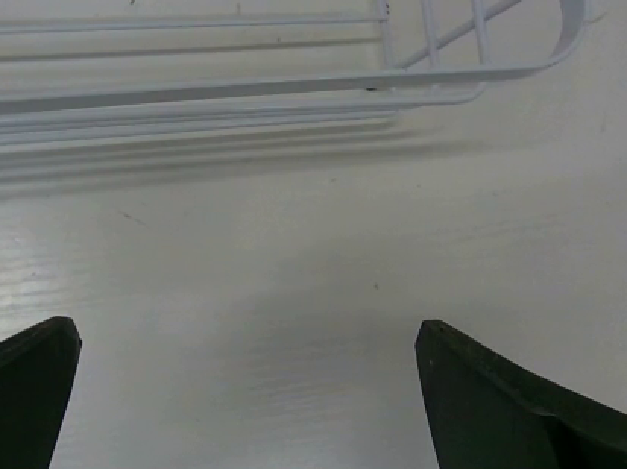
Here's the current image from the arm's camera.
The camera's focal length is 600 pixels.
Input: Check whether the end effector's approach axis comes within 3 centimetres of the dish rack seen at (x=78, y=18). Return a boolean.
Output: False
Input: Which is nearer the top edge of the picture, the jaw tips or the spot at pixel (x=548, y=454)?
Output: The jaw tips.
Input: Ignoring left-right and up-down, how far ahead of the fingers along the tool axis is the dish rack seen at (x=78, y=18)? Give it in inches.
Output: 6.4 inches.
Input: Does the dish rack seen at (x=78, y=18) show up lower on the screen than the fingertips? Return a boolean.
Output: False.
